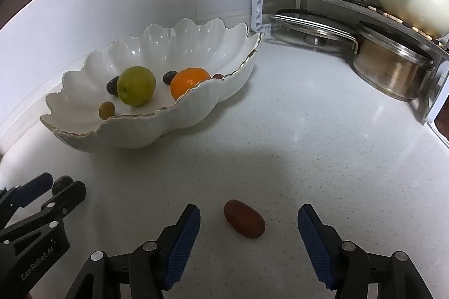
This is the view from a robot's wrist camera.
Query: Is the brown date more than 0.9 centimetres in width? Reply YES or NO.
Result: YES
Query: From this vantage point, how far off is the brown date (centimetres)? Round it. Spell it out.
Result: twelve centimetres
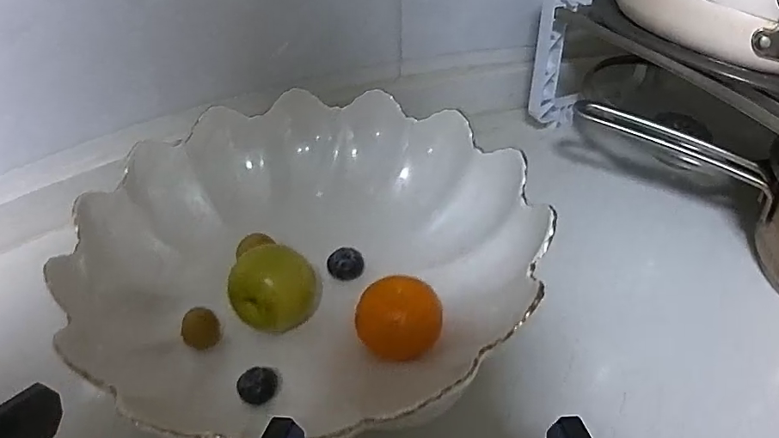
Query: Is the green apple more than 2 centimetres in width? Reply YES or NO.
Result: YES
Query: From this vantage point, how far off is the green apple (centimetres)? Round it. Spell it out.
Result: twenty-seven centimetres
